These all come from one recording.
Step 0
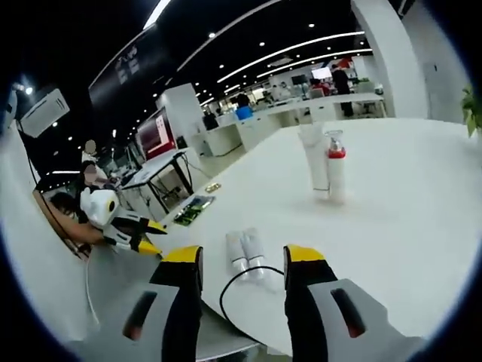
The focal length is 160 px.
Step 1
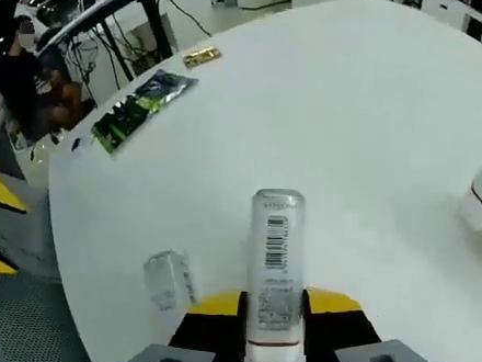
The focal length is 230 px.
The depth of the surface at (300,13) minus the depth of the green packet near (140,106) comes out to 0.16 metres.
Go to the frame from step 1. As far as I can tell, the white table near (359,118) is 0.23 metres from the camera.
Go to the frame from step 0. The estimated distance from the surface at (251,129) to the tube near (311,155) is 2.83 metres.
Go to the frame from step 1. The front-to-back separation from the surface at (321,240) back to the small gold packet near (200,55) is 0.21 metres.
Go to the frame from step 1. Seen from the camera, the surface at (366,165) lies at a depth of 0.19 metres.
